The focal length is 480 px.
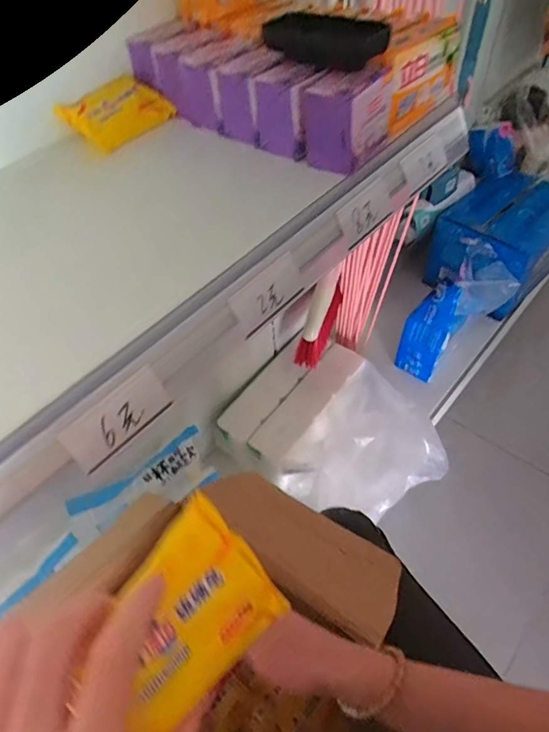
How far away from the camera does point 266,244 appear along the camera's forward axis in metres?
0.348

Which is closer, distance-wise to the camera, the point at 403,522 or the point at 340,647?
the point at 340,647

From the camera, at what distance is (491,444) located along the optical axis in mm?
1292

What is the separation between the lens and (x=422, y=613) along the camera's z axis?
476mm

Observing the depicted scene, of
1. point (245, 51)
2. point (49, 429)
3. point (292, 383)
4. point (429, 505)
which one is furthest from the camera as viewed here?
point (429, 505)

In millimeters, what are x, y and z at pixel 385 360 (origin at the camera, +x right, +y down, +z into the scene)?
(303, -16, 1302)

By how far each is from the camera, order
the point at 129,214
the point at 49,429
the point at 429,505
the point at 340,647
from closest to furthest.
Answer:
1. the point at 49,429
2. the point at 340,647
3. the point at 129,214
4. the point at 429,505

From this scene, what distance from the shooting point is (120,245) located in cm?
52.9

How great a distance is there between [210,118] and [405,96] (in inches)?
7.69

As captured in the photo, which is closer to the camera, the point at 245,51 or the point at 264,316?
the point at 264,316

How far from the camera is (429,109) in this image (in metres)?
0.495

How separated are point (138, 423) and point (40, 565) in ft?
2.019

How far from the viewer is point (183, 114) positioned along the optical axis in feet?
1.736

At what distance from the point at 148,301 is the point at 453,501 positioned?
1.252m

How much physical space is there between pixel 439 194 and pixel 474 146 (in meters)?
0.261

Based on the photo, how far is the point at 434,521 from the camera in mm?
1528

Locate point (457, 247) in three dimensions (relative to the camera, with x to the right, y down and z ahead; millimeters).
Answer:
(512, -332, 1335)

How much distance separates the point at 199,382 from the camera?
1.015m

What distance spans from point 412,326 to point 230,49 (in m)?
0.849

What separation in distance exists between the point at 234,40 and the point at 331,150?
170mm

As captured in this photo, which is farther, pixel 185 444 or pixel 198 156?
pixel 185 444

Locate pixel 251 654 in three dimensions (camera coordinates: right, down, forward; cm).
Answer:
(-1.6, 19.9, 33.0)

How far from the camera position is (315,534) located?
19.18 inches
